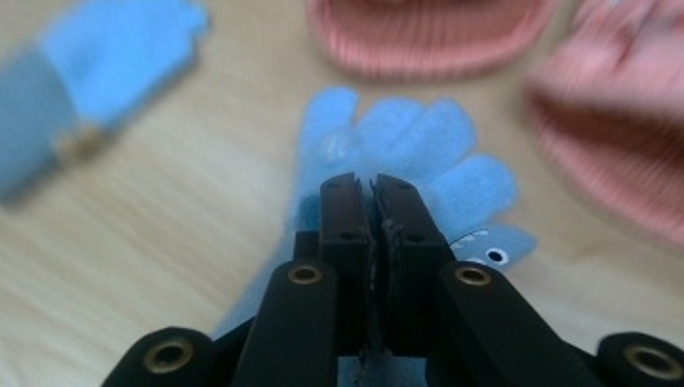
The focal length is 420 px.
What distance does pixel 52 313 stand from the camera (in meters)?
0.131

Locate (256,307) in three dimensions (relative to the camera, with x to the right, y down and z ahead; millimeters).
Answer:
(-28, 37, 133)

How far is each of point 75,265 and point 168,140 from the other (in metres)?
0.060

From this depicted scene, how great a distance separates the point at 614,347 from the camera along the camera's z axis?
0.057m

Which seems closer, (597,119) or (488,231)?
(488,231)

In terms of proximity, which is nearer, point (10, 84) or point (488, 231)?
point (488, 231)

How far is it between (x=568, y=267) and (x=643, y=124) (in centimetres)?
5.4

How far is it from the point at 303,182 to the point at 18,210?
11.0 cm

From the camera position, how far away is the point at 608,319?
13.4cm

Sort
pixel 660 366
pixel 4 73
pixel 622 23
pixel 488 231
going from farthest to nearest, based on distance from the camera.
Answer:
pixel 4 73, pixel 622 23, pixel 488 231, pixel 660 366

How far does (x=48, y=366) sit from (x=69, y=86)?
111 millimetres

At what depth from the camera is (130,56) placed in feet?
0.600

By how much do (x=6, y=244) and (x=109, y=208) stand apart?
0.122ft

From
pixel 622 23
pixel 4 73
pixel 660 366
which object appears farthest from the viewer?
pixel 4 73

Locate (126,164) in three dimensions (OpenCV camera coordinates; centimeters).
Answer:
(-8.7, -1.2, 16.2)

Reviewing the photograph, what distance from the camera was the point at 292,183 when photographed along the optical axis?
0.520 feet

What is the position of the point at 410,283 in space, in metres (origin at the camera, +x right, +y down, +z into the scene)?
(0.012, 0.016, 0.075)

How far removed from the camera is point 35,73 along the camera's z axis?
0.171m

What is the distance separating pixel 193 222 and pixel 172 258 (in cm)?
1.5

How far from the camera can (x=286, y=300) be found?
6.5 centimetres

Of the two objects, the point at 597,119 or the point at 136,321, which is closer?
the point at 136,321

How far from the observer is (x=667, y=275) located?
0.464 ft

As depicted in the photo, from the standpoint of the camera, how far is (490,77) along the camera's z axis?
189 millimetres
